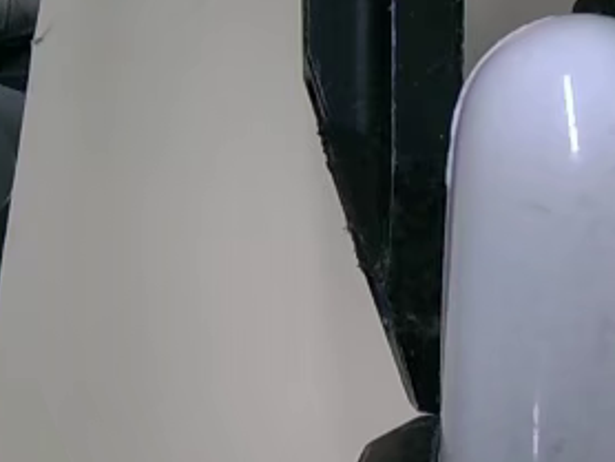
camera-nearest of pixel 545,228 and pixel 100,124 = Pixel 545,228.
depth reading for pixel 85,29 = 20.5 centimeters.
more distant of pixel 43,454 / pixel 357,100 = Pixel 43,454.
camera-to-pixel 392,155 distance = 8.5 centimeters.
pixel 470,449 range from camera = 6.8 centimeters.
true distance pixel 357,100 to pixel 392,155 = 0.6 centimeters.
